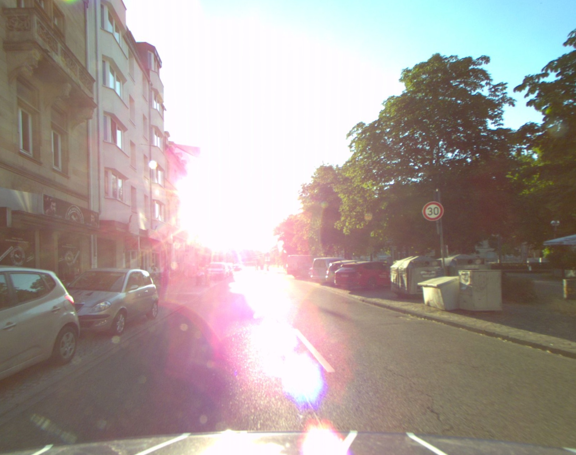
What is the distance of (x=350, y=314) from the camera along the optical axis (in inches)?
408

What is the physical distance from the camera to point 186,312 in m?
11.4

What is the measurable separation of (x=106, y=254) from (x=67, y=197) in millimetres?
5961

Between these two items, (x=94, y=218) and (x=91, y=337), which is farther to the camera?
(x=94, y=218)

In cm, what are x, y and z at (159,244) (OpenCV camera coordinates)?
(-993, 129, 2374)

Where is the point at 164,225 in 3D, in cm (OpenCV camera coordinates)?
(-970, -17, 2442)

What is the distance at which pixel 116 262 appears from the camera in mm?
17170

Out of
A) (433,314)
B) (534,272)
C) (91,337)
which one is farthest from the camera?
(534,272)

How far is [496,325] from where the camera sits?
790cm

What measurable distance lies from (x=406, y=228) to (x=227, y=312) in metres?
12.8

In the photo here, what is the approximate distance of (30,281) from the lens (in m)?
4.20

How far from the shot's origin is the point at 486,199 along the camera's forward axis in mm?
13667

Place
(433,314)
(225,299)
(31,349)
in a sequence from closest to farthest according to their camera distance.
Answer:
(31,349), (433,314), (225,299)

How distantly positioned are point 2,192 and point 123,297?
5413mm

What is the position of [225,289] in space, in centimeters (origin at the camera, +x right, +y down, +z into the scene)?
(-437, 419, 2130)

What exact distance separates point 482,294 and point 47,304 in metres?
9.39

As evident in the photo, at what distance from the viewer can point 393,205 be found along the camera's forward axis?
15.6 m

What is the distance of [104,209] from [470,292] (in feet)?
49.3

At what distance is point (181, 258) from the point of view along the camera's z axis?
32.3 metres

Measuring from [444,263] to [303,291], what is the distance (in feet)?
25.0

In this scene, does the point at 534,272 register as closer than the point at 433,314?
No

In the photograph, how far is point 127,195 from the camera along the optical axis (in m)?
18.2

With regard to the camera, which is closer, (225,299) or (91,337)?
(91,337)
